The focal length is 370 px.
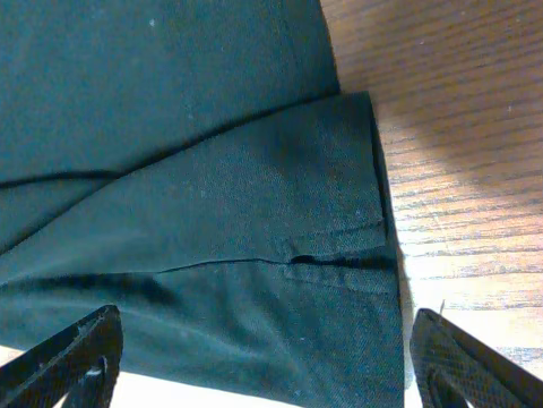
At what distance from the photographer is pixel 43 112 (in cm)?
21.3

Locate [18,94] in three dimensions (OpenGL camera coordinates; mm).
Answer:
(-153, 66, -218)

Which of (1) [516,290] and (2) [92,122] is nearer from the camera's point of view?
(1) [516,290]

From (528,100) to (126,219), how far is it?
0.610 feet

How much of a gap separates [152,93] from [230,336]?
130mm

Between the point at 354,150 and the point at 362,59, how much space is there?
0.037 metres

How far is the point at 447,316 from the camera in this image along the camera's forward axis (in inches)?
6.11

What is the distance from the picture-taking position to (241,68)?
16.7cm

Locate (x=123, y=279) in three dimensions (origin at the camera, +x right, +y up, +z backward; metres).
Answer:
(-0.086, -0.044, -0.213)

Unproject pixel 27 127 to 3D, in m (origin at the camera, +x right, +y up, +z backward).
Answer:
(-0.149, 0.047, -0.220)

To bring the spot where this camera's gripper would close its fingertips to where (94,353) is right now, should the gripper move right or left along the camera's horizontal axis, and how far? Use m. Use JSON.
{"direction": "left", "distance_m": 0.038}

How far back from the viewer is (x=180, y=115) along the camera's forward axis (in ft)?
0.600

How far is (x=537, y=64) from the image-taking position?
0.129m

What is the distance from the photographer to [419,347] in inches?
3.61

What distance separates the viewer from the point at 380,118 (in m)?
0.150

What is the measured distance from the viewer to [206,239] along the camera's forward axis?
0.183m

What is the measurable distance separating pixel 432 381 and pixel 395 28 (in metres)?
0.124

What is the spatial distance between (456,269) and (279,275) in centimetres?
7.6

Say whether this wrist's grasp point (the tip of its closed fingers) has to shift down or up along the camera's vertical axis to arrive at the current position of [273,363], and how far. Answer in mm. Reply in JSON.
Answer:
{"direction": "down", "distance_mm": 46}

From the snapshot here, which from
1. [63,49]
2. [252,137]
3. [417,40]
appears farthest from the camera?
[63,49]

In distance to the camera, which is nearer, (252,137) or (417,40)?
(417,40)

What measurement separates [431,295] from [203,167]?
0.116m

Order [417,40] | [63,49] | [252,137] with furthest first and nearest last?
1. [63,49]
2. [252,137]
3. [417,40]

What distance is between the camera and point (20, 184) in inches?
9.05

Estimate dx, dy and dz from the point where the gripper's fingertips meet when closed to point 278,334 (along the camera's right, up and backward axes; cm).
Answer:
(0.5, -2.8, -8.1)

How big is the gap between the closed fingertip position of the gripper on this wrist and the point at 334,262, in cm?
7.8

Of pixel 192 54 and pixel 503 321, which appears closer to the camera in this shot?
pixel 503 321
